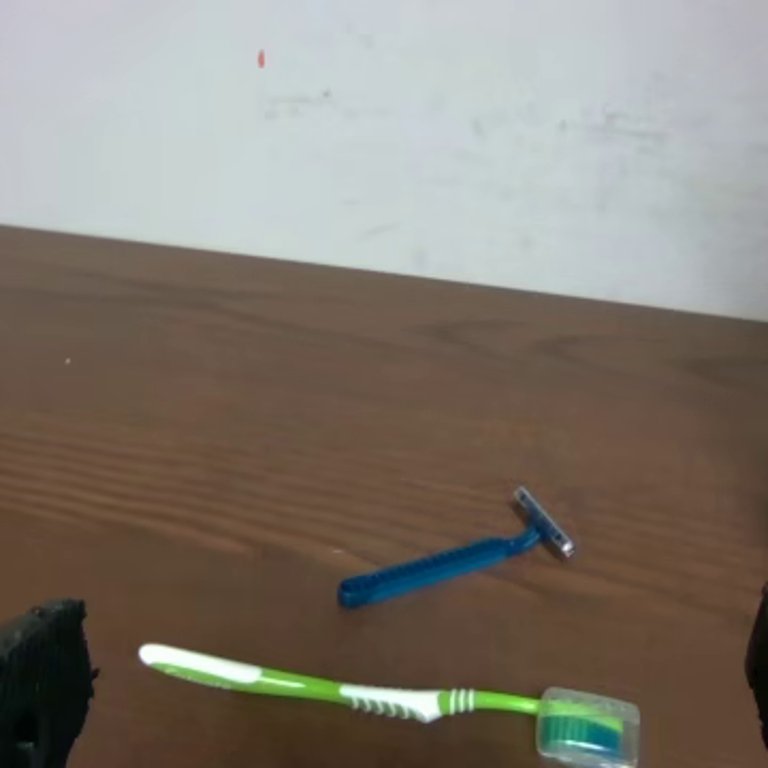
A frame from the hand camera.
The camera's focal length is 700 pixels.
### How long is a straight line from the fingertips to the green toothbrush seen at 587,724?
19.3 cm.

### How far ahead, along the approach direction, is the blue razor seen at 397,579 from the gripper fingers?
17.1 cm.

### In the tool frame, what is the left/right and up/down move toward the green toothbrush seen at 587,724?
6.8 cm to the right; 15.0 cm down.

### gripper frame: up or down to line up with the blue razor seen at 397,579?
Down.

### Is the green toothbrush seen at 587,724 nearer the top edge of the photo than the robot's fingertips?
No.

